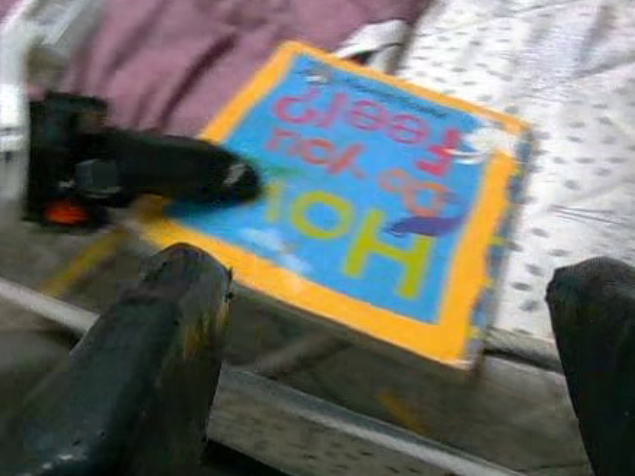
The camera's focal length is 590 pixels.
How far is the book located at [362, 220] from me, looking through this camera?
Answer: 29.8 centimeters
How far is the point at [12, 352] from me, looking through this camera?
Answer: 37.0 centimeters
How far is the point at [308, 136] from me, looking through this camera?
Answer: 33.6 centimeters
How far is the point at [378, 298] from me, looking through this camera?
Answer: 26.9 centimeters
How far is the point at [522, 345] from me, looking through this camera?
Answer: 26.3 centimeters
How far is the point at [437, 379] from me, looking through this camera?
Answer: 27.6 centimeters
